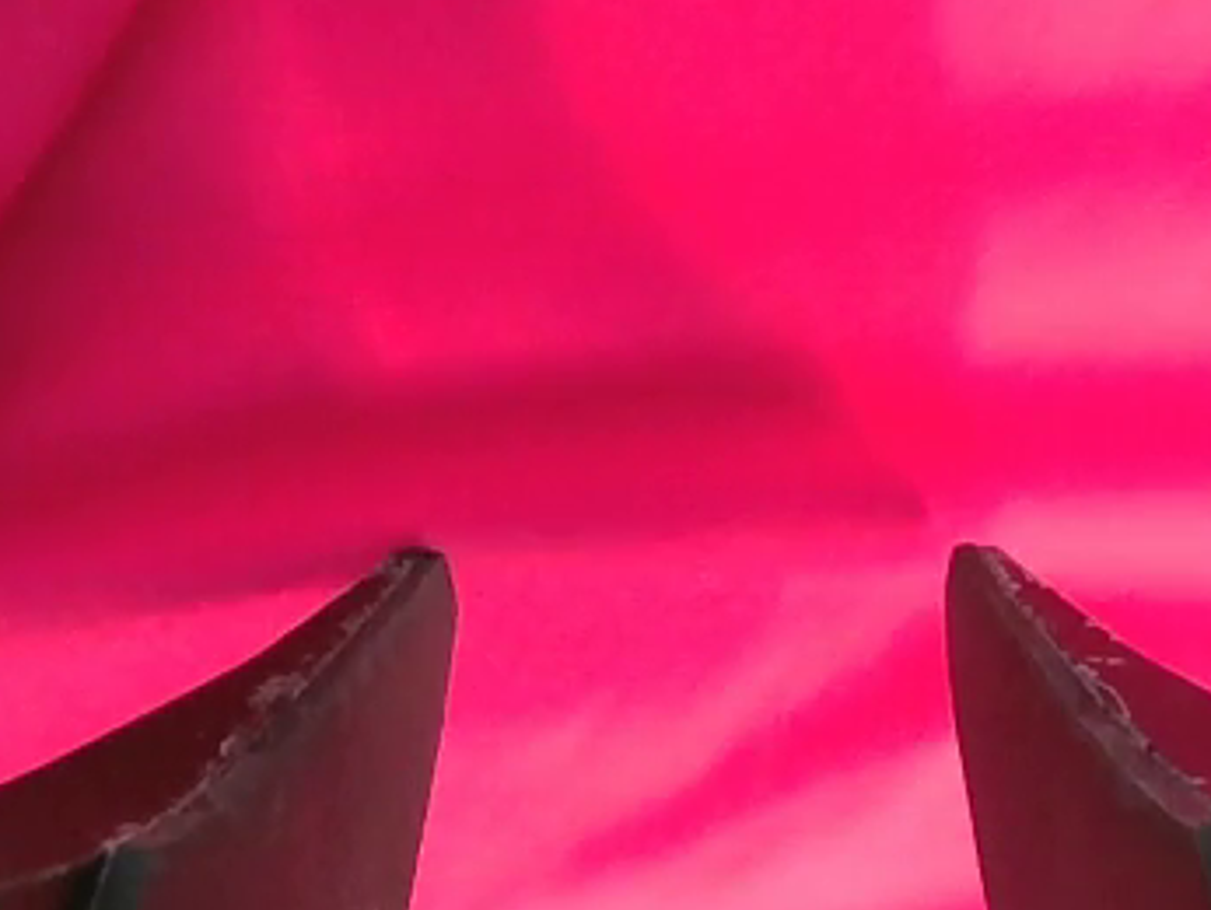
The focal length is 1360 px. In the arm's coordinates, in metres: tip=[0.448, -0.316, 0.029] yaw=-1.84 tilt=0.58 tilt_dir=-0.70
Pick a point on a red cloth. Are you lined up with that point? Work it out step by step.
Red cloth: at (701, 92)
Where the gripper would land: (673, 545)
Offset right in the image ≈ 0.004 m
Offset up in the image ≈ 0.052 m
Image right, in the arm's axes = (cos(yaw), sin(yaw)) = (cos(-1.84), sin(-1.84)) = (-0.266, -0.964)
Image up, in the arm's axes = (-sin(yaw), cos(yaw)) = (0.964, -0.266)
Move = offset right × image right + offset up × image up = 0.004 × (-0.266, -0.964) + 0.052 × (0.964, -0.266) = (0.049, -0.018) m
Goal = tip + move = (0.448, -0.316) + (0.049, -0.018) = (0.497, -0.334) m
Distance to move = √(0.049² + (-0.018)²) = 0.052 m
Lined up (within 0.02 m)? 0.052 ≥ 0.02, so no
